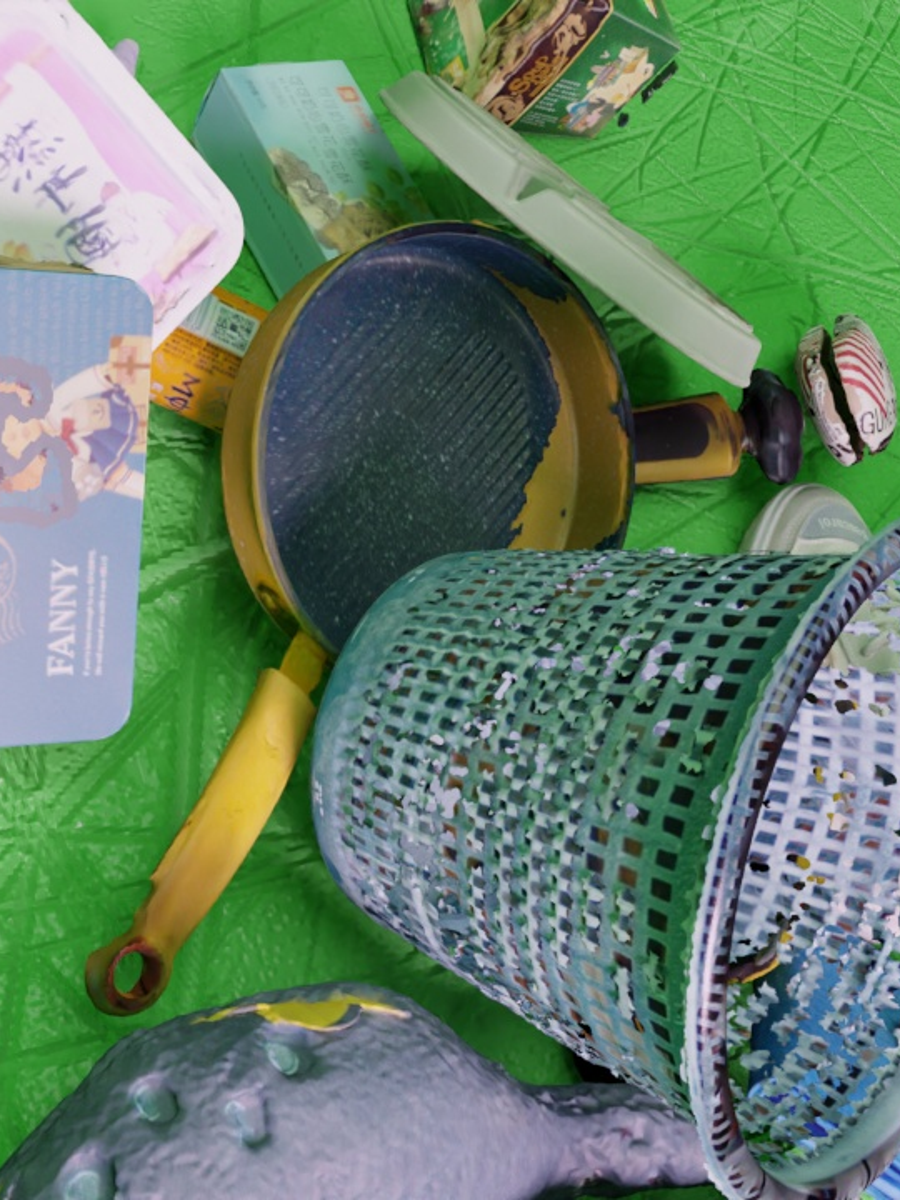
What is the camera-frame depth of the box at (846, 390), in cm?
80.8
